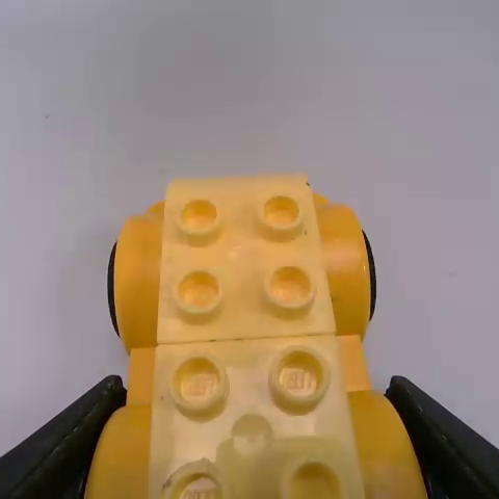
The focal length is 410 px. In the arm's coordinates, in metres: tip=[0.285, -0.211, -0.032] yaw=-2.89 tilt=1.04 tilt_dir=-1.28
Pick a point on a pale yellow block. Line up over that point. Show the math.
Pale yellow block: at (252, 423)
Spot straight below the gripper: (252, 400)
Offset right in the image ≈ 0.002 m
Offset up in the image ≈ -0.010 m
Image right, in the arm's axes = (cos(yaw), sin(yaw)) = (cos(-2.89), sin(-2.89)) = (-0.969, -0.249)
Image up, in the arm's axes = (-sin(yaw), cos(yaw)) = (0.249, -0.969)
Move = offset right · image right + offset up · image up = 0.002 · (-0.969, -0.249) + (-0.010) · (0.249, -0.969) = (-0.004, 0.009) m
New position = tip + move = (0.285, -0.211) + (-0.004, 0.009) = (0.281, -0.202) m
Length of the move = √((-0.004)² + 0.009²) = 0.010 m
Already lined up (within 0.02 m)? 0.010 < 0.02, so yes
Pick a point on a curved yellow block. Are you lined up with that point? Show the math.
Curved yellow block: at (388, 460)
Spot straight below the gripper: (252, 400)
Offset right in the image ≈ 0.024 m
Offset up in the image ≈ -0.014 m
Image right, in the arm's axes = (cos(yaw), sin(yaw)) = (cos(-2.89), sin(-2.89)) = (-0.969, -0.249)
Image up, in the arm's axes = (-sin(yaw), cos(yaw)) = (0.249, -0.969)
Move = offset right · image right + offset up · image up = 0.024 · (-0.969, -0.249) + (-0.014) · (0.249, -0.969) = (-0.027, 0.008) m
New position = tip + move = (0.285, -0.211) + (-0.027, 0.008) = (0.258, -0.203) m
Length of the move = √((-0.027)² + 0.008²) = 0.028 m
Lined up (within 0.02 m)? 0.028 ≥ 0.02, so no
